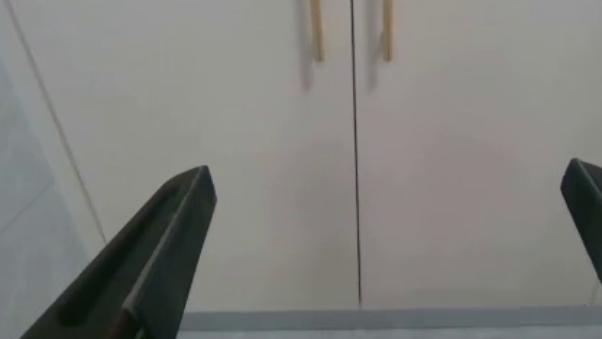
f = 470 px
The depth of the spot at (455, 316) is 88.9 centimetres.
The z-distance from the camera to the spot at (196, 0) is 56.3 centimetres.
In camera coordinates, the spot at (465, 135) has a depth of 62.0 centimetres.
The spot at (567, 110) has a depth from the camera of 58.7 centimetres.
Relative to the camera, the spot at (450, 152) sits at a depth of 63.6 centimetres.
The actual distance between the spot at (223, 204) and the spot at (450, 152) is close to 33.8 centimetres.
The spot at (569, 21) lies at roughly 52.9 centimetres from the camera.
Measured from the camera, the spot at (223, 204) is 71.9 centimetres away.
